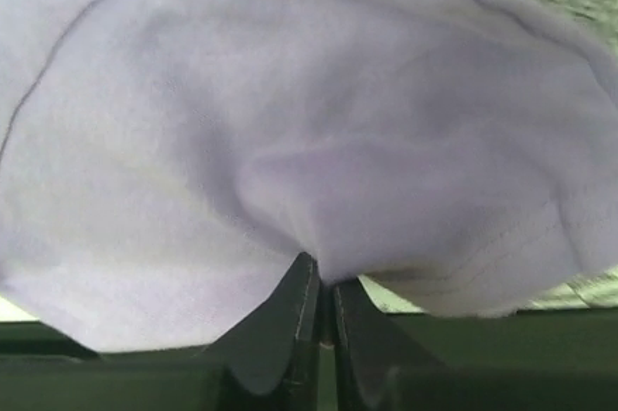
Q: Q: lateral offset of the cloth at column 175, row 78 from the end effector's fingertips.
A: Left by 3.7 centimetres.
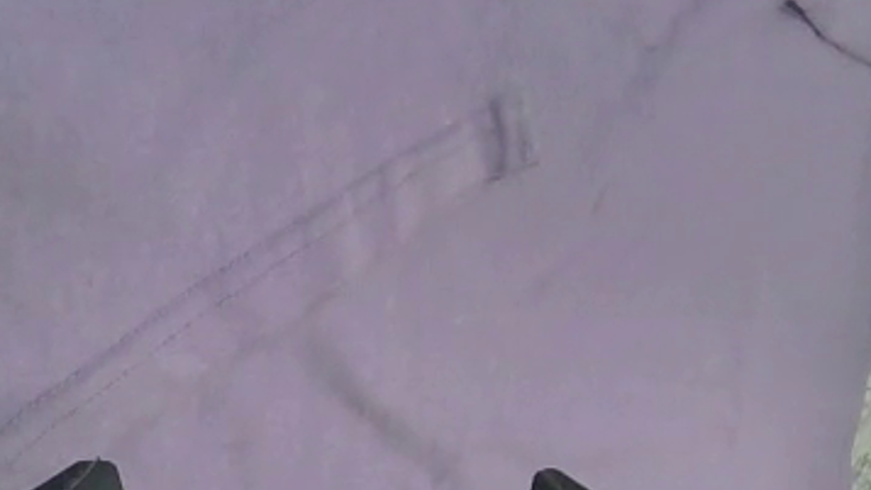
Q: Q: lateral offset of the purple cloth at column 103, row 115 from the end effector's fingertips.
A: Left by 4.5 centimetres.
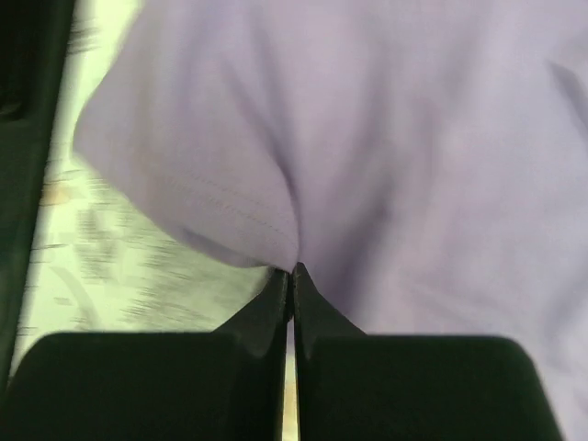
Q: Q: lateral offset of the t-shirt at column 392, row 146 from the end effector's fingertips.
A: Right by 4.7 centimetres.
